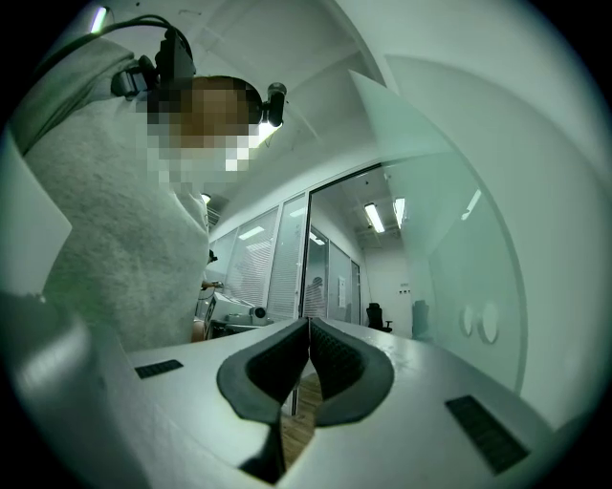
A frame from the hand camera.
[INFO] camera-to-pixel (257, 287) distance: 1.64 m
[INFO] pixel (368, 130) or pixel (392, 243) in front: Pixel (368, 130)
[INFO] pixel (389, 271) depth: 4.04 m
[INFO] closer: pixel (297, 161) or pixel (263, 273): Pixel (263, 273)
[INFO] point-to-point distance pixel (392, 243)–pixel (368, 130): 3.69 m
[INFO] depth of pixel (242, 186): 3.36 m
